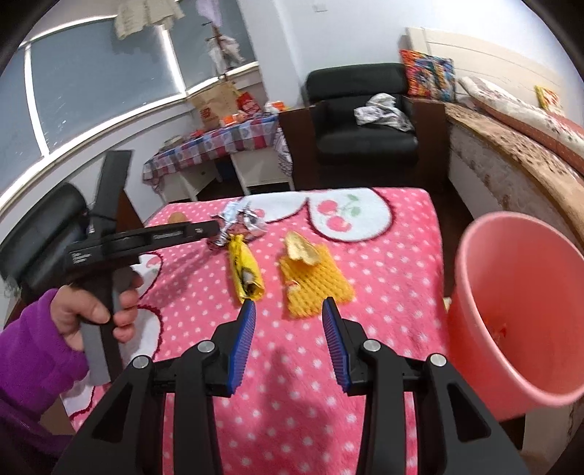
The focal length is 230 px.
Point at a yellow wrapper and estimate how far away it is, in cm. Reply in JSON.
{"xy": [245, 268], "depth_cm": 22.4}
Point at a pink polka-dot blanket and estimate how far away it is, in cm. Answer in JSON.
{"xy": [383, 292], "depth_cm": 19.0}
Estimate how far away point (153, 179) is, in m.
1.63
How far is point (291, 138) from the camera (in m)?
1.13
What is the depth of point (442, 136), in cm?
84.3
